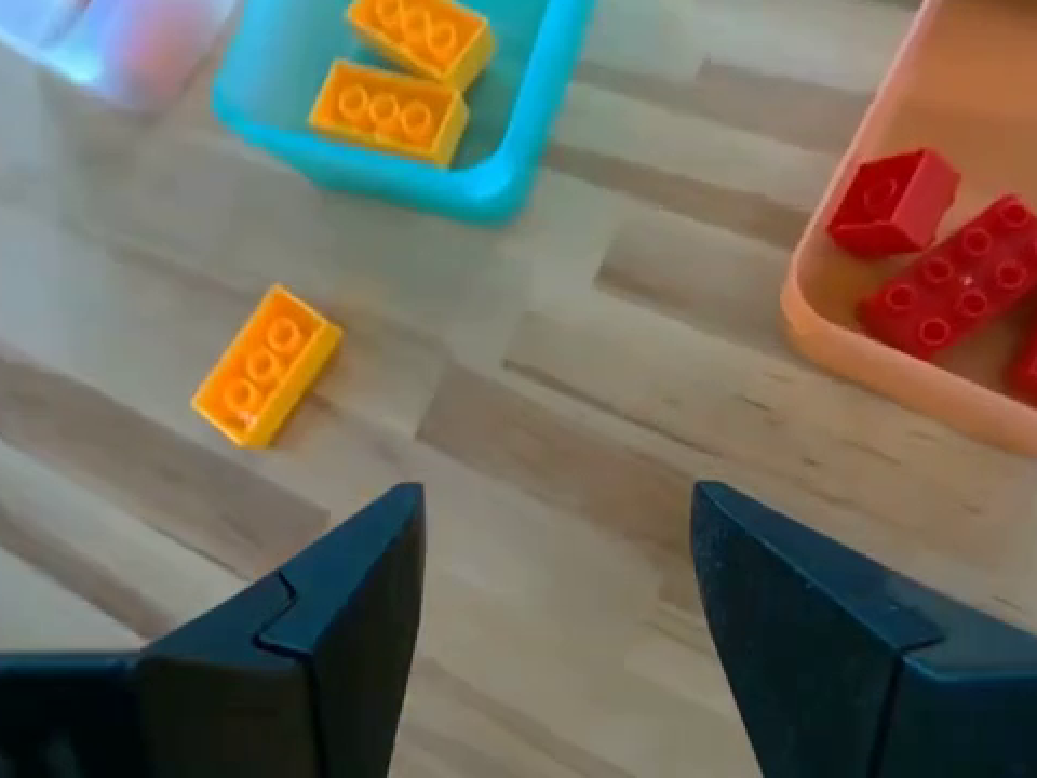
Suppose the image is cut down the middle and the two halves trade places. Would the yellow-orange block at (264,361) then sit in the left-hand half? no
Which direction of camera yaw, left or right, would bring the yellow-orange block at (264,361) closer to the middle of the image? left
